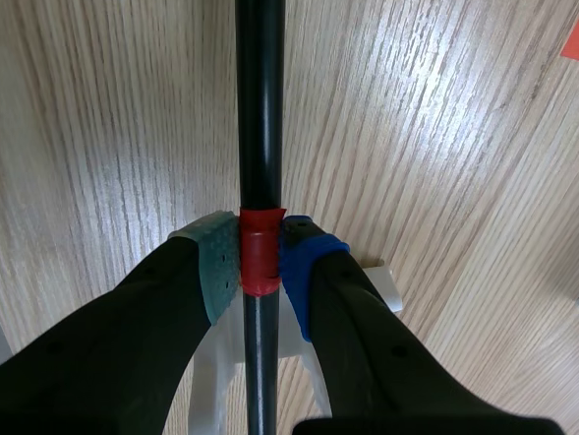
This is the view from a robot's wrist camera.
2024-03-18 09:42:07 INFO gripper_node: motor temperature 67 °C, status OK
Input: which of the spot at (346, 43) and the spot at (183, 420) does the camera see from farther away
Output: spot at (183, 420)
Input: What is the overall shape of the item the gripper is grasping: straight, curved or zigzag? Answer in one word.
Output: Straight
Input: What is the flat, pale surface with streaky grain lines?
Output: A wooden tabletop
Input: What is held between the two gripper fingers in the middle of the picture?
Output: It is a long black rod with a band of red tape around it.
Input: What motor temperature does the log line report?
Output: 67 °C
Input: Find the depth of the thin black rod at (259, 101). I need it in inches.
Output: 3.5
